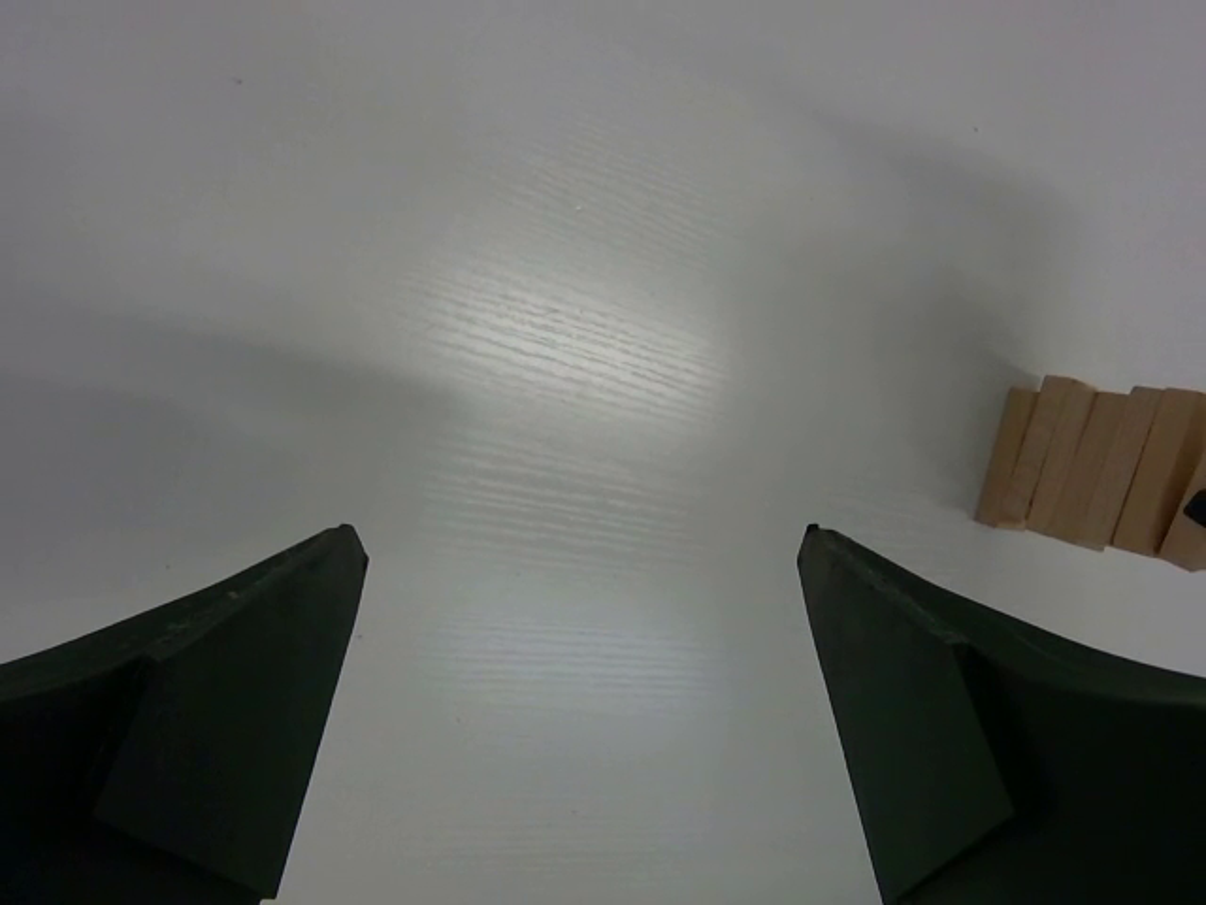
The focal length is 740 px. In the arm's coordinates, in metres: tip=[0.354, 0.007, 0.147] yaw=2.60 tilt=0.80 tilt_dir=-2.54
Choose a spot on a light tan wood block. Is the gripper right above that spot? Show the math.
Light tan wood block: pixel (1078, 400)
Where the gripper would land: (445, 449)
Gap right in the image ~ 0.300 m
Gap up in the image ~ 0.009 m
Image right, in the arm's axes = (cos(yaw), sin(yaw)) = (cos(2.60), sin(2.60)) = (-0.857, 0.516)
Image up, in the arm's axes = (-sin(yaw), cos(yaw)) = (-0.516, -0.857)
Move = gap right * image right + gap up * image up = 0.300 * (-0.857, 0.516) + 0.009 * (-0.516, -0.857) = (-0.262, 0.147) m
New position = tip + move = (0.354, 0.007) + (-0.262, 0.147) = (0.092, 0.154) m
Length of the move = sqrt((-0.262)**2 + 0.147**2) = 0.300 m
Lined up (within 0.02 m)? 0.300 >= 0.02, so no
